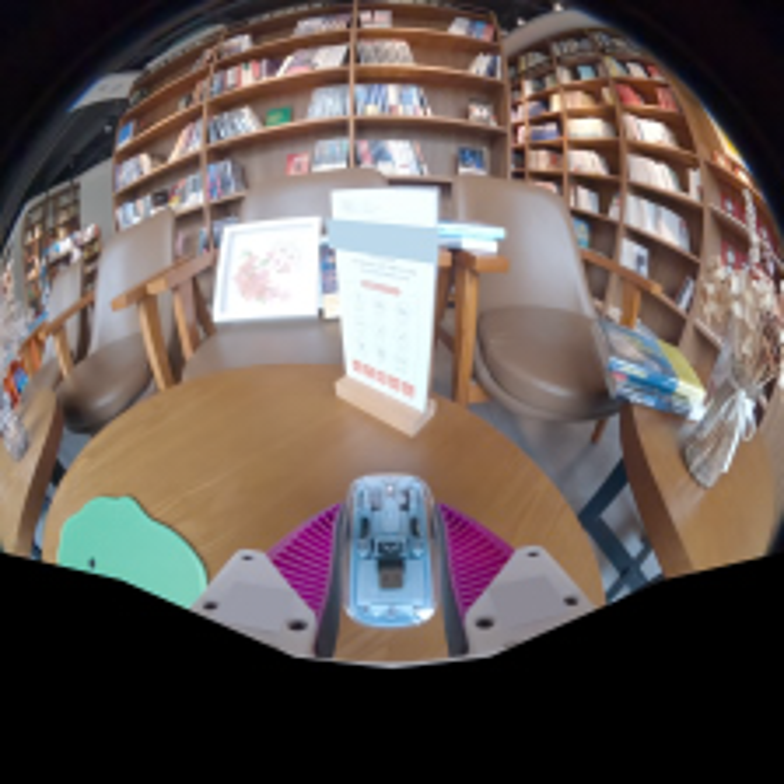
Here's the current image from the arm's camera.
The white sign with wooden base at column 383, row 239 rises 21.2 centimeters from the table.
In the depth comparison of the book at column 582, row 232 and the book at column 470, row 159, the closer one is the book at column 470, row 159.
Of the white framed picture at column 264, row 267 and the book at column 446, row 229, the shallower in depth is the book.
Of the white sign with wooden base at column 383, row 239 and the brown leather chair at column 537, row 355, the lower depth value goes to the white sign with wooden base.
